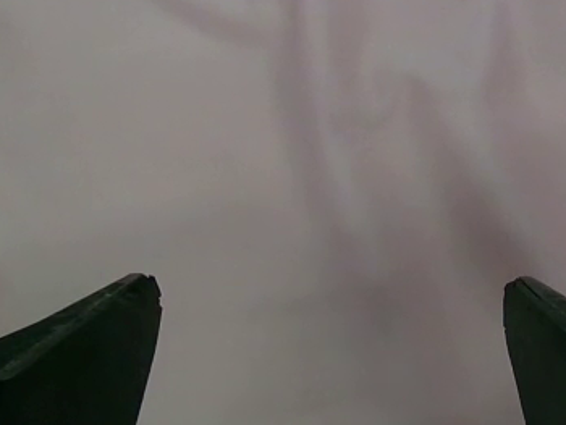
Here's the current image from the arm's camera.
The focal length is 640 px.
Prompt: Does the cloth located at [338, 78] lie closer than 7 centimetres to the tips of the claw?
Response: nope

